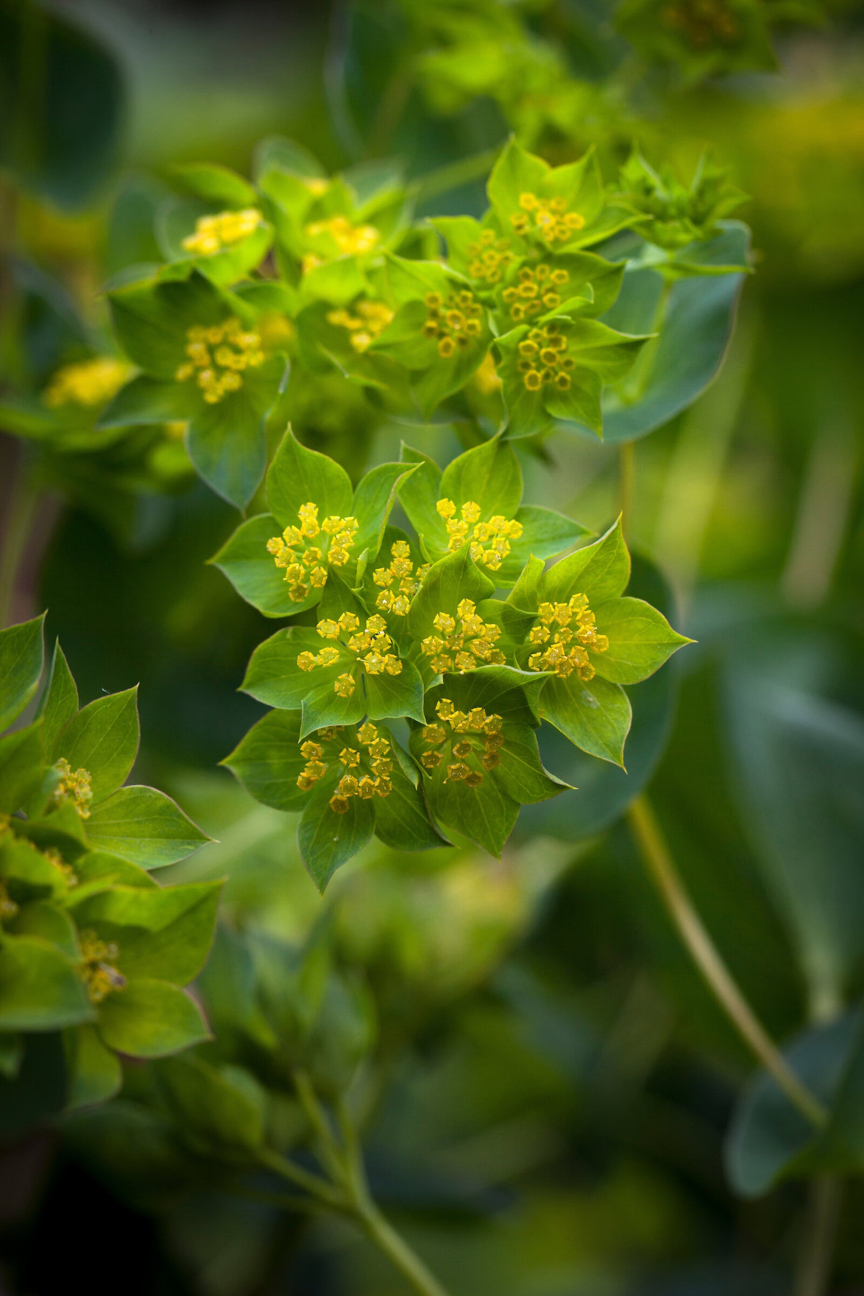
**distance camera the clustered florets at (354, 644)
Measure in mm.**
Roughly 161 millimeters

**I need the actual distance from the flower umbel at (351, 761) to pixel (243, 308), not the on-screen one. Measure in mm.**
Roughly 72 millimeters

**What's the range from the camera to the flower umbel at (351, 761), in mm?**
Roughly 160 millimeters

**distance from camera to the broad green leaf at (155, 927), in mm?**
Roughly 170 millimeters

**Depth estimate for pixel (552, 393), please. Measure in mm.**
Roughly 179 millimeters

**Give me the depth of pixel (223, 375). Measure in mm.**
Roughly 196 millimeters

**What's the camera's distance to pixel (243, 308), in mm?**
Roughly 194 millimeters

